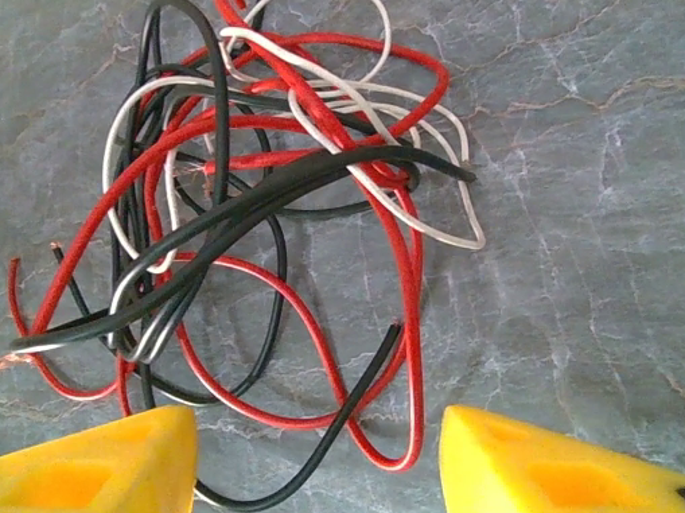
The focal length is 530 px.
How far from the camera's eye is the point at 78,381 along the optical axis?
0.737ft

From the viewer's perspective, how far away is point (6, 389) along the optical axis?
0.810ft

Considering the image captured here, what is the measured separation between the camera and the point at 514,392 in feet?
0.484

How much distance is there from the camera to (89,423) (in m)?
0.219

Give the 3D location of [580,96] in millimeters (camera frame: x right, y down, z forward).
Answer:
(66, -45, 146)

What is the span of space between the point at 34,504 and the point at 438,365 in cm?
11.3

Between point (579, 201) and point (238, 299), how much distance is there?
0.116 m

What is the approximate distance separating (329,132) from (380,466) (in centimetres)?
9.5

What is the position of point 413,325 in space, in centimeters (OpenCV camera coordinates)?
(1.9, 1.9, 14.6)

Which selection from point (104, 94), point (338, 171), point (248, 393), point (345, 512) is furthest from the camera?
point (104, 94)

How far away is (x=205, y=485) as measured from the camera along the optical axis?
0.190m

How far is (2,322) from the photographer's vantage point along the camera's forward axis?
0.831 ft

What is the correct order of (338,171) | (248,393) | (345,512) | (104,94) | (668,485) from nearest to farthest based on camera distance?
(668,485) < (338,171) < (345,512) < (248,393) < (104,94)

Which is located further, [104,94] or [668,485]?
[104,94]

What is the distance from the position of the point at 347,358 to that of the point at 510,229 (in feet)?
0.210

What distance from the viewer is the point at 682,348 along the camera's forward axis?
132 millimetres

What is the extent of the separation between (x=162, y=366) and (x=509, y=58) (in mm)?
165

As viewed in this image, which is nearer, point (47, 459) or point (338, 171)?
point (47, 459)

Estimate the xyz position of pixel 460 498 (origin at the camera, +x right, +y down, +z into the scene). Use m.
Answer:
(0.019, 0.038, 0.085)

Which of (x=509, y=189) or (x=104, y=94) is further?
(x=104, y=94)

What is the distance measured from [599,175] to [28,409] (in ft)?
0.824

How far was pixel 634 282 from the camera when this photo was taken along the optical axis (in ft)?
0.450

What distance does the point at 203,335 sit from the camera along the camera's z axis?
19.7 centimetres
